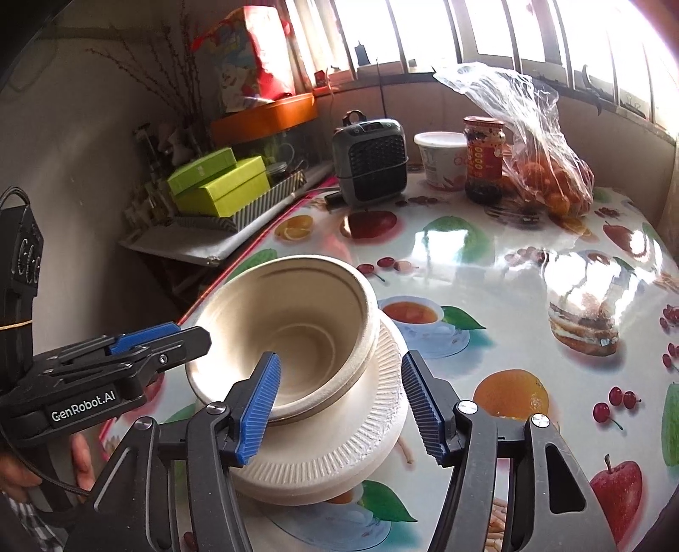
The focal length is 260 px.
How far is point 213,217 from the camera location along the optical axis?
0.482 meters

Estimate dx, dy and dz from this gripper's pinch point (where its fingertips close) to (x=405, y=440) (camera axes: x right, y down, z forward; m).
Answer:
(0.045, 0.067, 0.025)

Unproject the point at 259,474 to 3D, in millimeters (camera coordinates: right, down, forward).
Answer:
(-50, 117, 130)

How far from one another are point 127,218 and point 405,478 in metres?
1.116

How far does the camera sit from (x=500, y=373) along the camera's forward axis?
0.169m

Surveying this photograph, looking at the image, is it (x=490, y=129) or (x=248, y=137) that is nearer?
(x=490, y=129)

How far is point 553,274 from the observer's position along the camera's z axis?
0.723 ft

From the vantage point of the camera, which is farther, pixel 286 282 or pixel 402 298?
pixel 402 298

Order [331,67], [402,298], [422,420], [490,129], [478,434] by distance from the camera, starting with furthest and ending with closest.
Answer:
1. [331,67]
2. [490,129]
3. [402,298]
4. [422,420]
5. [478,434]

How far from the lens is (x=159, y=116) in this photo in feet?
2.137

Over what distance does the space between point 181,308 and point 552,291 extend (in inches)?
47.55

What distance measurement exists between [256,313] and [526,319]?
23.9cm

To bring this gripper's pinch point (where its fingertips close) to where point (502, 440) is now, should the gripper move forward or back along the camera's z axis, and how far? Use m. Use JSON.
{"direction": "back", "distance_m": 0.068}

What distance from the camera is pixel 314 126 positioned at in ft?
2.088

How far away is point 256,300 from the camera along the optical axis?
0.671 ft

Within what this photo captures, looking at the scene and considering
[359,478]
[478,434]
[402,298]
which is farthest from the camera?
[402,298]

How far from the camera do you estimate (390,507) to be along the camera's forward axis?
0.121 m

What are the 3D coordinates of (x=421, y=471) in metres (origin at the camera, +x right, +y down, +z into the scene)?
(0.054, 0.119, 0.135)

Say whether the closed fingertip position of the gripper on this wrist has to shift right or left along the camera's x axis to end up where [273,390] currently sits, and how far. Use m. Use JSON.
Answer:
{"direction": "left", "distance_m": 0.029}

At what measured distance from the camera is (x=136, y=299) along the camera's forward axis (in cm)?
84.0

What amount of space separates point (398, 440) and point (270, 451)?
3.48 inches

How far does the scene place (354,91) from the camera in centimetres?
54.0

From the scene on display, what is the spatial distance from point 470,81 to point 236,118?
534 millimetres

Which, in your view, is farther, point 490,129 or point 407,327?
point 490,129

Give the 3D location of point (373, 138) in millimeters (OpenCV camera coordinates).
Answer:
(50, -214, 326)

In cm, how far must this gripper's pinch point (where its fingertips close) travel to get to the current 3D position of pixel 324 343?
6.5

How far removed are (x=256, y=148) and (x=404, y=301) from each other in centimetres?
56.8
